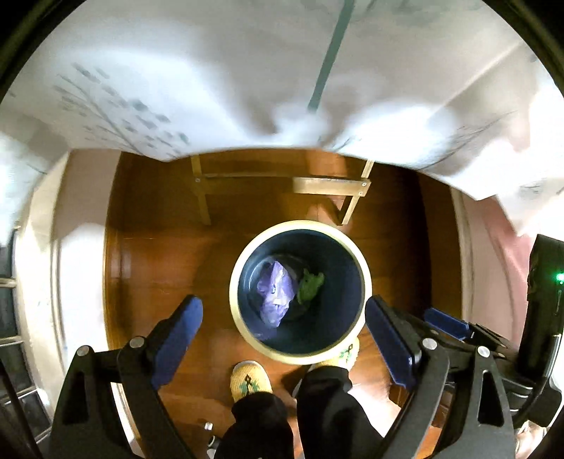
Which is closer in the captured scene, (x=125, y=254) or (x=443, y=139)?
(x=443, y=139)

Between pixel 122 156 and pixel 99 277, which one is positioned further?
pixel 122 156

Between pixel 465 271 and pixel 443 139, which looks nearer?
pixel 443 139

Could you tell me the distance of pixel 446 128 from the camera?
0.292 ft

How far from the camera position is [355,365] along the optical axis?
1.828 ft

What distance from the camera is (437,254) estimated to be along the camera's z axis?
0.487 m

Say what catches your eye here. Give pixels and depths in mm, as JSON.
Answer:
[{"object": "purple plastic bag", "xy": [275, 295], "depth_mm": 462}, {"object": "crumpled green paper", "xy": [310, 284], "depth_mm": 502}]

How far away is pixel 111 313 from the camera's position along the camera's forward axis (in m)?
0.449

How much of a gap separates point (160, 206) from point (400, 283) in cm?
76.6

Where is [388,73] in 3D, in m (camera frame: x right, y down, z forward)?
(0.044, -0.068, 0.062)

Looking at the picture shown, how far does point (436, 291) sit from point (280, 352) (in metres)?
0.475

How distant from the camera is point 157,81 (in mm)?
62

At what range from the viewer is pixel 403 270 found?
62.2cm

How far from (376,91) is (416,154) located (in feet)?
0.250

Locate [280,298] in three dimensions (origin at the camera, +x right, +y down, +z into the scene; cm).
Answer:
(0.0, 13.0, 46.3)

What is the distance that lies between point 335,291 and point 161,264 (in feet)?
1.457

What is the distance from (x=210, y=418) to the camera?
1.550ft

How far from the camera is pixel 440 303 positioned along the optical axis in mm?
457
